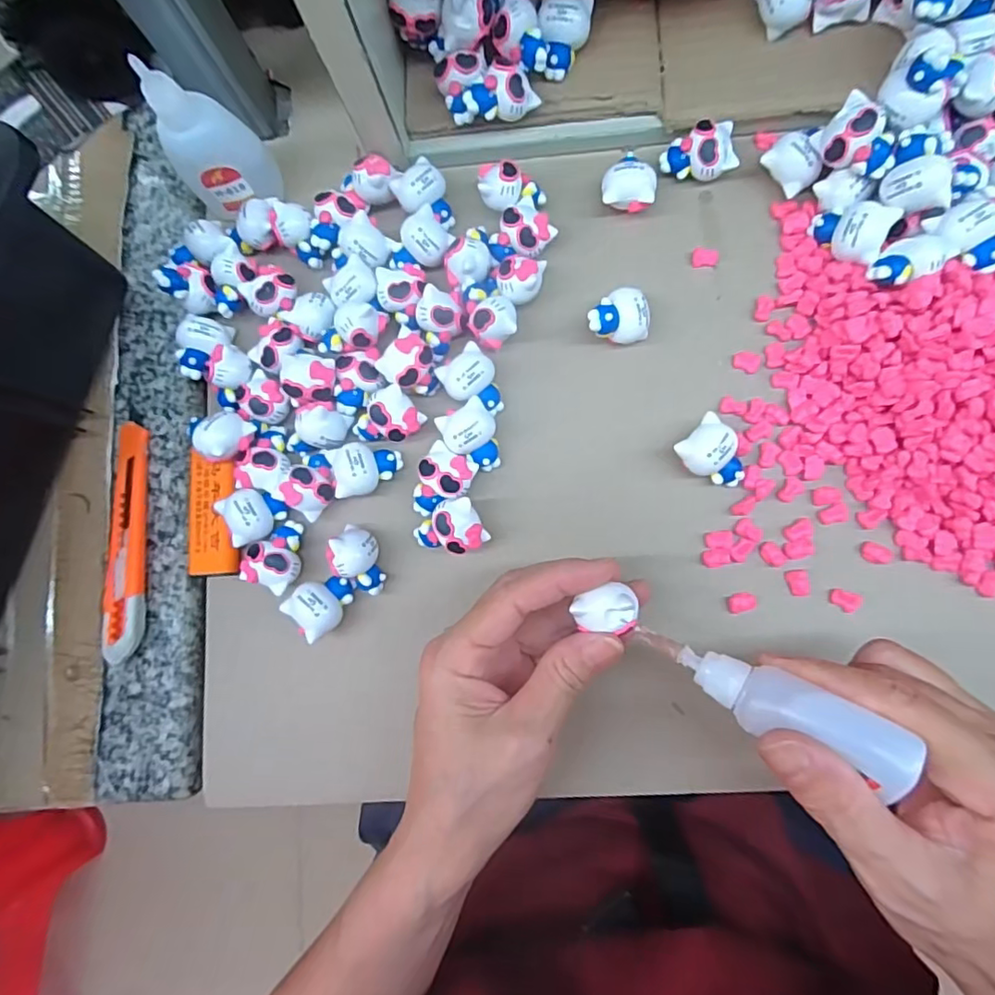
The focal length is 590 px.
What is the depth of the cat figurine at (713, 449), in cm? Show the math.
Edge pixels: (692, 431), (742, 481)
Actual span parallel to the image plane ≈ 3.3 cm
Apparent span = sqrt((742 - 692)^2 + (481 - 431)^2) = 71 px
Depth = focal length * actual span / apparent span = 590 * 3.3 / 71 = 27.4 cm
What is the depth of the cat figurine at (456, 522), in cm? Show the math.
Edge pixels: (413, 534), (490, 534)
Actual span parallel to the image plane ≈ 3.7 cm
Apparent span = 490 - 413 = 77 px
Depth = focal length * actual span / apparent span = 590 * 3.7 / 77 = 28.4 cm
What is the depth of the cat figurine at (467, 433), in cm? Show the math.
Edge pixels: (457, 409), (492, 469)
Actual span parallel to the image plane ≈ 3.4 cm
Apparent span = sqrt((492 - 457)^2 + (469 - 409)^2) = 69 px
Depth = focal length * actual span / apparent span = 590 * 3.4 / 69 = 29.1 cm
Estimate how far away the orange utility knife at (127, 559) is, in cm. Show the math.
Edge pixels: (131, 422), (121, 662)
Actual span parallel to the image plane ≈ 12.2 cm
Apparent span = sqrt((131 - 121)^2 + (662 - 422)^2) = 240 px
Depth = focal length * actual span / apparent span = 590 * 12.2 / 240 = 30.0 cm
